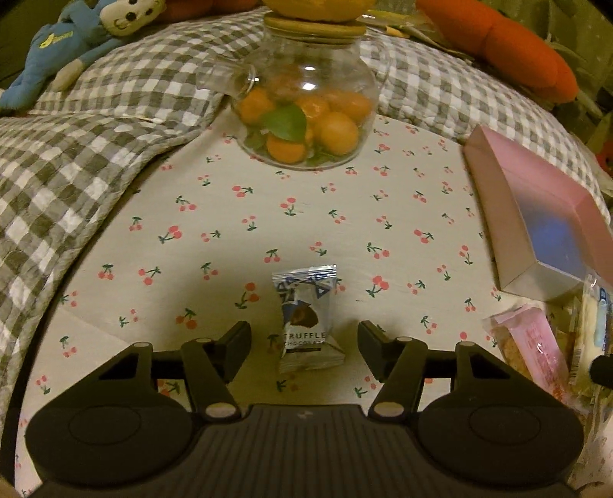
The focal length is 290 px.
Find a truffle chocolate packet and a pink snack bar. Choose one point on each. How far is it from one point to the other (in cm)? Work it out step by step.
Truffle chocolate packet: at (305, 291), depth ≈ 16.6 cm
Pink snack bar: at (526, 324), depth ≈ 15.7 cm
Gap in the image plane ≈ 16.5 cm
Depth gap = 16.6 - 15.7 = 0.9 cm
Total distance = √(gap in the image plane² + depth gap²) = √(16.5² + 0.9²) = 16.5 cm
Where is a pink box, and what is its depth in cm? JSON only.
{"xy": [548, 229], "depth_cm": 25.2}
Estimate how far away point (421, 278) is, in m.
0.198
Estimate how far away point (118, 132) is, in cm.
17.9
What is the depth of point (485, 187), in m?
0.241
